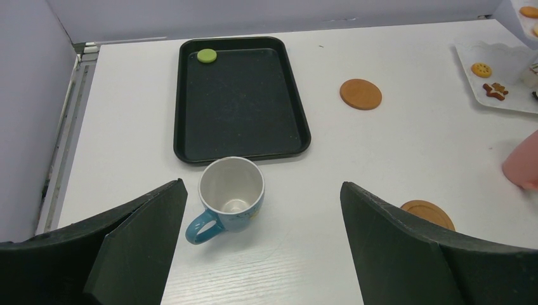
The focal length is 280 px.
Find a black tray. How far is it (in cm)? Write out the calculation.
Location: (242, 120)
Edges: (176, 102), (299, 98)
Size in pixels = √((299 − 176)² + (102 − 98)²) = 123 px
Actual size ≈ 24.3 cm
Depth = focal length × actual size ÷ size in pixels = 280 × 24.3 ÷ 123 = 55.3 cm
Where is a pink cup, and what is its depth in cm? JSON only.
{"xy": [520, 165], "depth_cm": 46.5}
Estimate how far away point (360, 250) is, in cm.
11.7
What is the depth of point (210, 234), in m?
0.357
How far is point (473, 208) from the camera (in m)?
0.457
